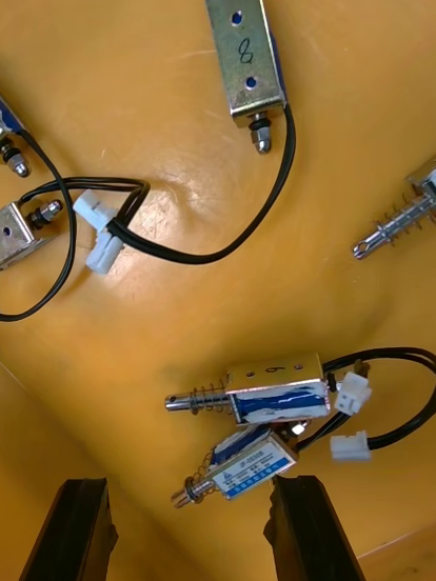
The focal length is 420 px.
Prompt: So how far away from us is the yellow bin at (15, 433) in this picture in m?
Response: 0.143 metres

Prompt: Compute the depth of point (68, 381) in camera coordinates. (Unit: m)
Response: 0.153 metres

Prompt: Give the depth of point (209, 38) relative to the camera. (Unit: m)
Response: 0.116 metres

Prompt: What is the direct line distance between the yellow bin at (15, 433) and point (209, 38) in m?
Response: 0.143 metres

